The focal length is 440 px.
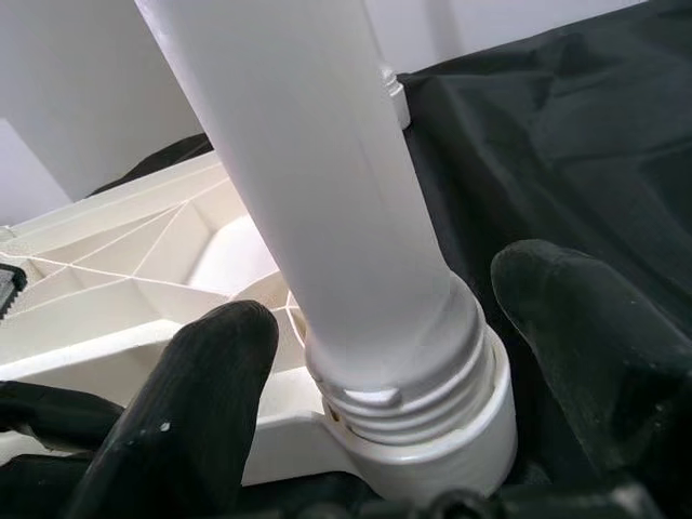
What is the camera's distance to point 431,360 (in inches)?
4.45

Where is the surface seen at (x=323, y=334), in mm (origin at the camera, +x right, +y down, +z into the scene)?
(-6, 21, 117)

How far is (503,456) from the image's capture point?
0.455ft

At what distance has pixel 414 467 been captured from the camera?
0.407 feet

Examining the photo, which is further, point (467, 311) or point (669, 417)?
point (467, 311)

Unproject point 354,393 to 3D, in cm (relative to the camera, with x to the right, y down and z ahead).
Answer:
(0.2, 3.8, 12.0)

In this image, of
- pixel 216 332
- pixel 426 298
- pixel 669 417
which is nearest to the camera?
pixel 669 417

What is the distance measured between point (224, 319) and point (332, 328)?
0.119 ft

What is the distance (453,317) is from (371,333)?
2.3 centimetres

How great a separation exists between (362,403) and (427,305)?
0.108 feet

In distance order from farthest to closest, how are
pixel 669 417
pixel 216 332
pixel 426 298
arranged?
pixel 426 298
pixel 216 332
pixel 669 417

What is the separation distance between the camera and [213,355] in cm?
7.3

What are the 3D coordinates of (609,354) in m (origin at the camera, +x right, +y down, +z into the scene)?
(0.038, 0.014, 0.063)

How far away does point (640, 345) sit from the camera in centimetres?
6.0

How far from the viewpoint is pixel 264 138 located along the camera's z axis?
8.7 cm

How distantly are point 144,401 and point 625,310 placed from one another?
0.073 meters

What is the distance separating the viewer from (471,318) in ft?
0.391

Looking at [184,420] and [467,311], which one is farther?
[467,311]

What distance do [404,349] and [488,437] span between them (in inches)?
1.59

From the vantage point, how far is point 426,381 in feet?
0.375

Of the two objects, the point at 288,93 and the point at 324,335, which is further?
the point at 324,335

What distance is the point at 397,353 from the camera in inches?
4.47

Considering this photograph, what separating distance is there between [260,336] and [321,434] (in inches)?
2.82
